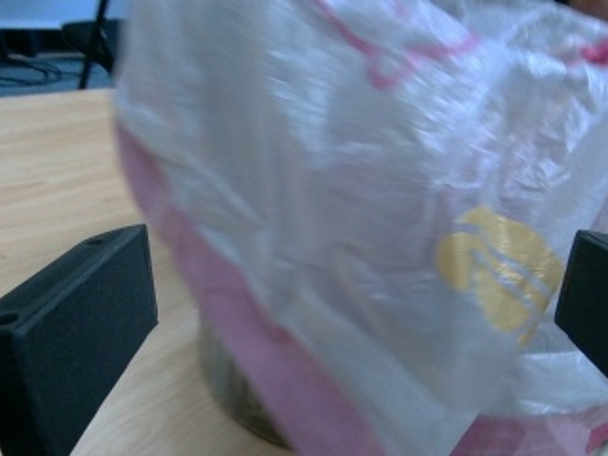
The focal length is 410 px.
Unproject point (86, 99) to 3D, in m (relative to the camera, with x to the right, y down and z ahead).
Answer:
(-0.292, -0.173, 0.562)

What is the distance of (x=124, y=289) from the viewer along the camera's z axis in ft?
0.262

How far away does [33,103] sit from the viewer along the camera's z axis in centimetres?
52.8

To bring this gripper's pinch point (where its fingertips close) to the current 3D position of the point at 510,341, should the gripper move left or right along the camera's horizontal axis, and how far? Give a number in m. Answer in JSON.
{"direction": "right", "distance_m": 0.046}

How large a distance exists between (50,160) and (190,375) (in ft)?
0.986

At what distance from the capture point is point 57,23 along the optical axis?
5.463 ft

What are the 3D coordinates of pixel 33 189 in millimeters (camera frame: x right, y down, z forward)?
(-261, -38, 404)

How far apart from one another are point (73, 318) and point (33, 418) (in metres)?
0.014

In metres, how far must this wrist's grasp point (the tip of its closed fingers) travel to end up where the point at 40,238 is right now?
0.343

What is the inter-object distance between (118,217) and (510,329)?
0.369 m

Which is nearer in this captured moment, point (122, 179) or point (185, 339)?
point (185, 339)

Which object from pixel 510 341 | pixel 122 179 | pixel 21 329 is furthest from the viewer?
pixel 122 179

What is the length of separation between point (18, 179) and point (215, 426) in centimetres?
31.9

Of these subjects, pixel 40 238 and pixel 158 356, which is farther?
pixel 40 238

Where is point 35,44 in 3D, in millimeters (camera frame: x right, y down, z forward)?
(-1232, -841, 1919)

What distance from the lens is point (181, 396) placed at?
277mm

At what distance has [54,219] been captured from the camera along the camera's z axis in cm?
37.9

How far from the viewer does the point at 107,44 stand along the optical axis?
1.102m

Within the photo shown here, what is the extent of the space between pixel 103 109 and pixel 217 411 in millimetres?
443

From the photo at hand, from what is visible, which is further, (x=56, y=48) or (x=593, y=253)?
(x=56, y=48)

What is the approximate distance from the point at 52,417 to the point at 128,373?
249 millimetres

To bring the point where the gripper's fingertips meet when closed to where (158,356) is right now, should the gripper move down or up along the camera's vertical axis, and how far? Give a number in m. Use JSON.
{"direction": "down", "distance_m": 0.084}

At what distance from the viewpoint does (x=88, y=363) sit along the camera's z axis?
0.068 meters

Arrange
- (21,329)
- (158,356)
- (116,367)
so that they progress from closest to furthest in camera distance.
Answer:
1. (21,329)
2. (116,367)
3. (158,356)

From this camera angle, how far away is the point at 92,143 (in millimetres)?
485

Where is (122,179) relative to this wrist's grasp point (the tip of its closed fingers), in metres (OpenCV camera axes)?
(-0.205, -0.059, 0.329)

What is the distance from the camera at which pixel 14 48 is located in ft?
6.187
